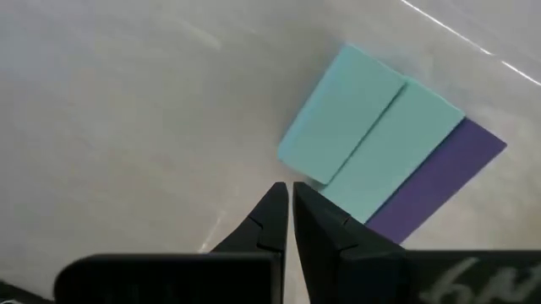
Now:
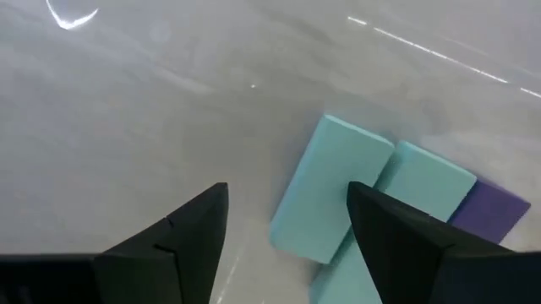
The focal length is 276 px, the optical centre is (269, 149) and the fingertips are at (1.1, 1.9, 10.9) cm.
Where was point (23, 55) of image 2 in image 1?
out of view
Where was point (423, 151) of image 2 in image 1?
[424, 85]
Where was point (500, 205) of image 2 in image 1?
[480, 142]
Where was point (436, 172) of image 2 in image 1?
[431, 105]
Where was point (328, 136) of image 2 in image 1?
[347, 64]
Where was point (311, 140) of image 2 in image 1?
[330, 66]
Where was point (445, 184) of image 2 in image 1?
[436, 117]
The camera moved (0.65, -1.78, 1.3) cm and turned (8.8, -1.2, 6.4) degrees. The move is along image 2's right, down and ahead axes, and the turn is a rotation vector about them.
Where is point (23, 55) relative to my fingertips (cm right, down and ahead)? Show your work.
In image 1: out of view, so can't triangulate
Depth ≈ 12.3 cm
Right of the camera ≈ -11.1 cm
Down from the camera ≈ -4.3 cm
Offset = (right, down, depth) − fingertips = (-11.1, -4.3, 12.3) − (1.1, 1.9, 10.9) = (-12.2, -6.2, 1.4) cm
If I closed now, would that point be between the fingertips? no
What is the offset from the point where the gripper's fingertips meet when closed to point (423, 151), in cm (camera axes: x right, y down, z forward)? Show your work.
In image 1: (424, 85)
Lens distortion: small
Without the rotation = (424, 85) rotated by (-8.8, 1.2, -6.4) degrees = (422, 111)
Parallax in y = 111 − 151 = -40 px
Pixels from centre = 111 − 149 = -38 px
Depth = (focal length × move down − pixels from centre × move ahead) / parallax = (276 × (-1.78) − (-38) × 1.3) / (-40) = (-491.28 − (-49.4)) / (-40) = -441.88 / (-40) = 11.0 cm
Right of the camera = (x − centre x) × depth / focal length = (423 − 269) × 11.0 / 276 = 6.1 cm
Down from the camera = (y − centre y) × depth / focal length = (151 − 149) × 11.0 / 276 = 0.1 cm
Offset = (right, down, depth) − fingertips = (6.1, 0.1, 11.0) − (1.1, 1.9, 10.9) = (5.0, -1.8, 0.1) cm
If I closed now, would that point be between the fingertips? no
